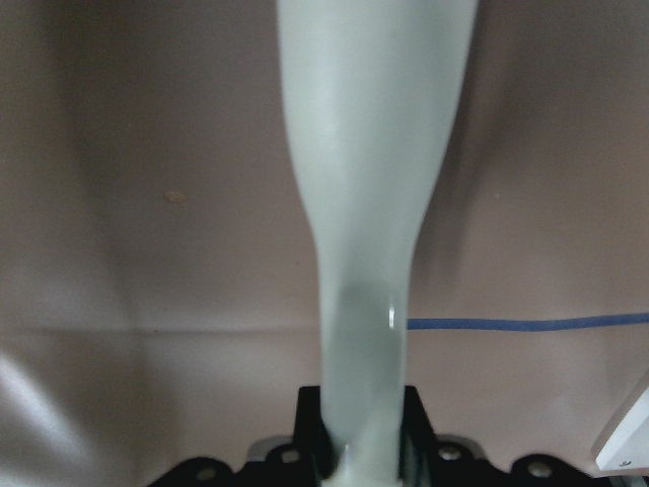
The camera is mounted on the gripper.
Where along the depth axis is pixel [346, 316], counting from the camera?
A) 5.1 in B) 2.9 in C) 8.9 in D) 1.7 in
A
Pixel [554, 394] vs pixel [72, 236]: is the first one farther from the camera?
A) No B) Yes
B
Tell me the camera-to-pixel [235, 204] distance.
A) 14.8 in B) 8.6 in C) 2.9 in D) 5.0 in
B
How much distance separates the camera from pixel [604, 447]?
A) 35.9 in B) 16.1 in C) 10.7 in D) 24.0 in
B
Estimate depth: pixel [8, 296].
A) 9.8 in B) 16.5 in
A
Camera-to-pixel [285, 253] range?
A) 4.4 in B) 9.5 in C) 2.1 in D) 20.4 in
B
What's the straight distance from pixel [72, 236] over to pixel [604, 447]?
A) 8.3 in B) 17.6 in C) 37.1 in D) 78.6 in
B
